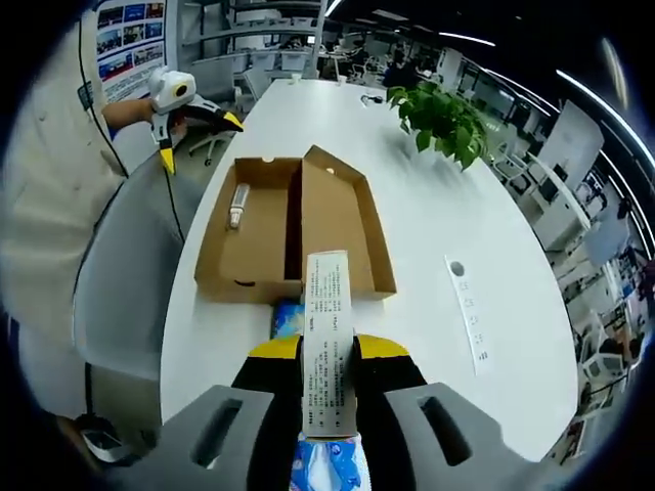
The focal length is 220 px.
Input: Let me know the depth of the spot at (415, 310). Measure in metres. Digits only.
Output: 0.36
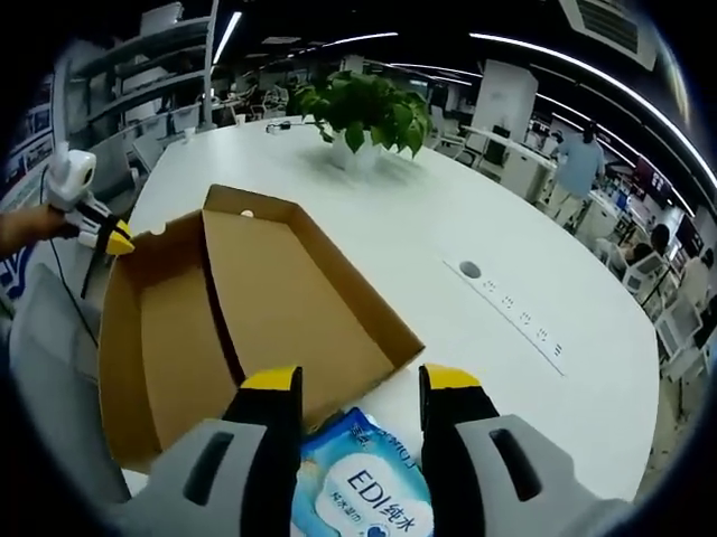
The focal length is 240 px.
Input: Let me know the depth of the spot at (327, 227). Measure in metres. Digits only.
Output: 0.42
